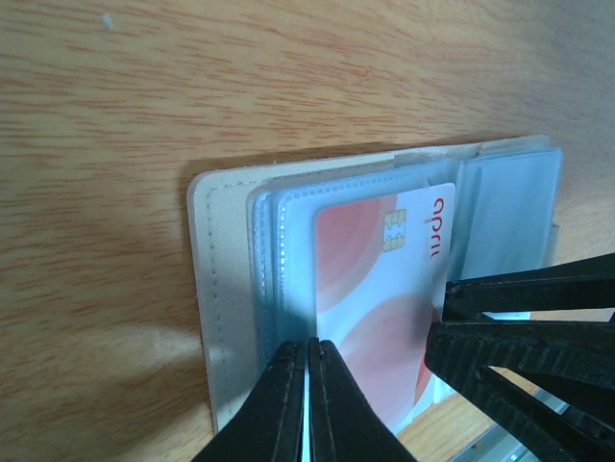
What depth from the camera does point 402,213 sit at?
104mm

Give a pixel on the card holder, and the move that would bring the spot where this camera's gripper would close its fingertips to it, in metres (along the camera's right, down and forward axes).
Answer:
(203, 278), offset (-0.022, -0.023, -0.015)

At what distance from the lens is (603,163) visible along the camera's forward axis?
22.3 cm

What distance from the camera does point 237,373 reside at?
90 millimetres

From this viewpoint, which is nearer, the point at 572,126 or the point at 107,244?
the point at 107,244

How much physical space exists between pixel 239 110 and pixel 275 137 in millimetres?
10

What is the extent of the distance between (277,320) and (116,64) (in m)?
0.061

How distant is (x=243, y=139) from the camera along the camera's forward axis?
81 millimetres

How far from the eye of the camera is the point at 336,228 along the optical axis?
0.091m

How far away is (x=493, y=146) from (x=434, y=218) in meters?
0.049

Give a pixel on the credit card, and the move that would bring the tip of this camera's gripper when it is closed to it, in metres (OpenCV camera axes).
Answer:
[370, 289], offset (0.017, -0.017, 0.008)

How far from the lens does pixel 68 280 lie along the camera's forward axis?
0.067m

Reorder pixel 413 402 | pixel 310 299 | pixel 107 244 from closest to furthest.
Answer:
pixel 107 244 → pixel 310 299 → pixel 413 402

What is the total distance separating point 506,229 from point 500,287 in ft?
0.098

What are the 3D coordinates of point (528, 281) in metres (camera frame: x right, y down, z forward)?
(0.072, 0.017, 0.119)

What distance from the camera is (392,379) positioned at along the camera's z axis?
0.120 metres

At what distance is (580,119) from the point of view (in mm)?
188

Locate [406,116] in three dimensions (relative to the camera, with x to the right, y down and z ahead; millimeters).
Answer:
(30, -33, 110)

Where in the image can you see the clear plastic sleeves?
[267,269]

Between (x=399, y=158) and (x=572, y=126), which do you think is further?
(x=572, y=126)
